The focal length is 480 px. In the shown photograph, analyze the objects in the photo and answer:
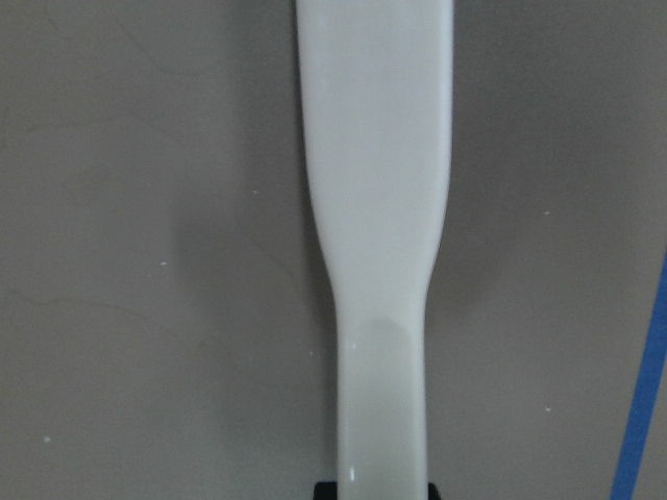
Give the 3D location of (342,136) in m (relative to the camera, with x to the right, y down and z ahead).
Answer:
(0.002, -0.031, 0.136)

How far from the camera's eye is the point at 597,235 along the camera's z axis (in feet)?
0.63

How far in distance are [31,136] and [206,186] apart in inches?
2.76

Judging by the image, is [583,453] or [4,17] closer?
[4,17]

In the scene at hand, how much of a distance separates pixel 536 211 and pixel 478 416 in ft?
0.30

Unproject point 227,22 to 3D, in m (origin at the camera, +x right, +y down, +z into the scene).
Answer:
(-0.039, -0.083, 0.176)

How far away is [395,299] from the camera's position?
0.453 feet

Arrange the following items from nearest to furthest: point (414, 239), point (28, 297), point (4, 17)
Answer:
point (414, 239), point (4, 17), point (28, 297)

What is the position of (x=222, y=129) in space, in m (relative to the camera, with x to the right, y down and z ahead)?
(-0.043, -0.046, 0.185)

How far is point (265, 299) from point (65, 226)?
0.09 metres

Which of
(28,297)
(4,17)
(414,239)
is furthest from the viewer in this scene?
(28,297)

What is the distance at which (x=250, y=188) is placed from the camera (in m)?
0.19

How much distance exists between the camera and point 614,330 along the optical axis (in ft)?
0.66

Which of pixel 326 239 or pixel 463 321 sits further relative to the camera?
pixel 463 321

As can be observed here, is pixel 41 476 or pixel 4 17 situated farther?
pixel 41 476

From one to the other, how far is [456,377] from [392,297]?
87 millimetres

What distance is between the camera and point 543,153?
0.608ft

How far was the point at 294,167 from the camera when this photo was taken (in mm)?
187

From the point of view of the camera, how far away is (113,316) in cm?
20.2

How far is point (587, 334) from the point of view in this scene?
0.20 metres

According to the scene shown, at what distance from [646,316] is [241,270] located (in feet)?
0.55

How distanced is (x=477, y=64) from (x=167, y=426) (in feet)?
0.65

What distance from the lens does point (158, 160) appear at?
0.19 metres
